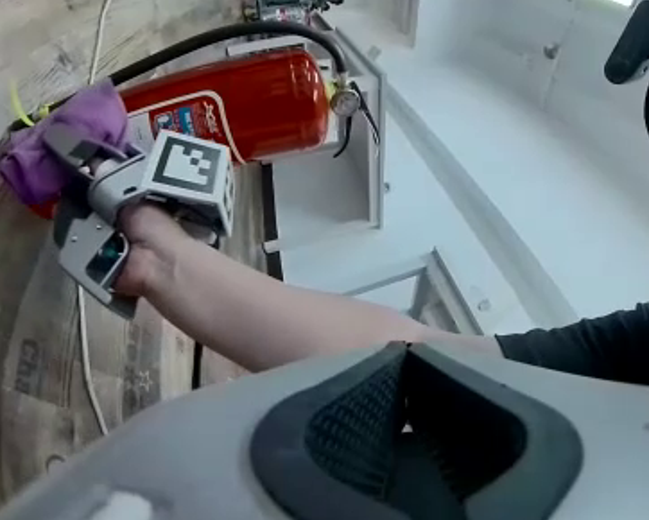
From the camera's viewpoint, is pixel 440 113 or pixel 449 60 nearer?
pixel 440 113

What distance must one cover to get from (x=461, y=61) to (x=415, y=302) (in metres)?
3.842

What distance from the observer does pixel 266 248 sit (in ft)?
5.497

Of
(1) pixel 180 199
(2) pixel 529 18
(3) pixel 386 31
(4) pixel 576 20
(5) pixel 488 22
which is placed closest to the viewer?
(1) pixel 180 199

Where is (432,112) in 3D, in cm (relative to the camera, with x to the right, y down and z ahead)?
(97.0, -139.3, 216.3)

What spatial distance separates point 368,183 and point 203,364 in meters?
1.112

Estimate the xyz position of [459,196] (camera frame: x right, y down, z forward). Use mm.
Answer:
(955, -445, 1735)

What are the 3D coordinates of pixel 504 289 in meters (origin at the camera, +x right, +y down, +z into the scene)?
(0.986, 0.200, 1.309)

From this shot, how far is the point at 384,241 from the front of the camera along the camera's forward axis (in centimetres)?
163.7

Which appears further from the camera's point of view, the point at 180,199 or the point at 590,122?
the point at 590,122

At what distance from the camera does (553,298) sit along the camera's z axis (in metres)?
1.141

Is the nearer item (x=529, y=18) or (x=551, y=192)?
(x=551, y=192)

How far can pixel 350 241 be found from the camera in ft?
5.508

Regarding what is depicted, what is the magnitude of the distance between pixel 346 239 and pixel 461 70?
300.7cm

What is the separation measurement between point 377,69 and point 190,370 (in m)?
1.163

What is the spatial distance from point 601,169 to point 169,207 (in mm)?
2865

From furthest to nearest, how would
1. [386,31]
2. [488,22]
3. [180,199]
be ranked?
1. [386,31]
2. [488,22]
3. [180,199]

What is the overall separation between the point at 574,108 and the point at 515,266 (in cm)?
202.5

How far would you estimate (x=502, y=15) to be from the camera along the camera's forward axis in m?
2.061

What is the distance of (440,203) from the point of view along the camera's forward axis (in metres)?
1.730

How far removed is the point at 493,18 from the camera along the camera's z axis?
2.230 meters

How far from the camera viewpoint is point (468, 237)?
1540 mm

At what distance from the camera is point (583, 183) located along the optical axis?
1.438 meters
